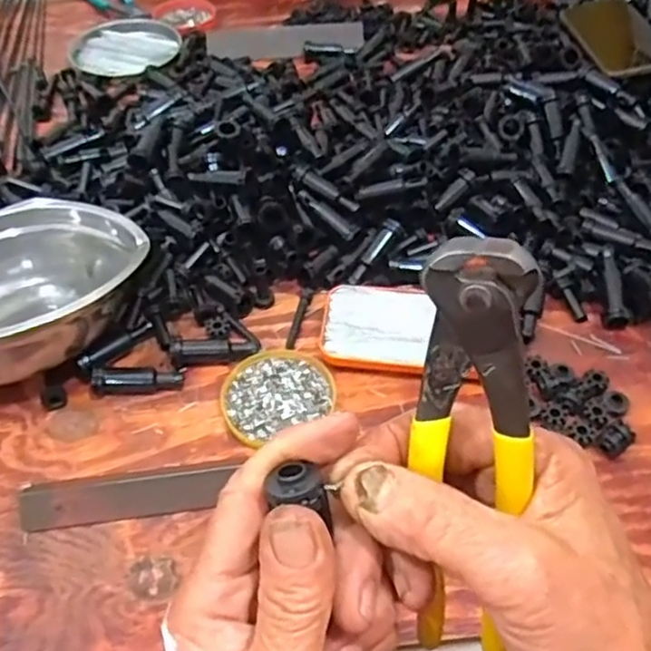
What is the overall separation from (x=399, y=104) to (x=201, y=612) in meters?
0.65

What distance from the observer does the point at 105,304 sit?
21.32 inches

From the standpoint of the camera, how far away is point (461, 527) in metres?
0.21

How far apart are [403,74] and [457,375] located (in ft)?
2.18

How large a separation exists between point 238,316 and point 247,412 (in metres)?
0.10

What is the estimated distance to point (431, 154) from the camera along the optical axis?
26.53 inches

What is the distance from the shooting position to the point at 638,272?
1.911ft

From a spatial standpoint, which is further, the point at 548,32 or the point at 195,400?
the point at 548,32

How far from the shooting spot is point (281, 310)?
581 millimetres

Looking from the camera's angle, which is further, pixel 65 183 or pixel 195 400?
pixel 65 183

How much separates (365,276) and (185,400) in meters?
0.18

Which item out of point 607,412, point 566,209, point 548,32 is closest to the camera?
point 607,412

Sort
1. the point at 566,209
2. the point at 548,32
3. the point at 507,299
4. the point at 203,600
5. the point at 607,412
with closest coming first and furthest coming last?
1. the point at 507,299
2. the point at 203,600
3. the point at 607,412
4. the point at 566,209
5. the point at 548,32

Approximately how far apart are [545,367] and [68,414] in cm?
36.3

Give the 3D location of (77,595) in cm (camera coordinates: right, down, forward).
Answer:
(-15.5, 16.8, 43.0)

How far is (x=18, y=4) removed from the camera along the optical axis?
971mm

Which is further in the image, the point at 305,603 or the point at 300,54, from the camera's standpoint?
the point at 300,54

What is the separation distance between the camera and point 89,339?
1.752 feet

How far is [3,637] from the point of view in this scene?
16.32 inches

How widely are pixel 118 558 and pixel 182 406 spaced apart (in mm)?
119

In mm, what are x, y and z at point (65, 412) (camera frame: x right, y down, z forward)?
(-196, 65, 519)

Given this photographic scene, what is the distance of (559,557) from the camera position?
0.666ft

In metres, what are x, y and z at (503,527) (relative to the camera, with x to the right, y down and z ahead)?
(0.054, 0.061, 0.208)
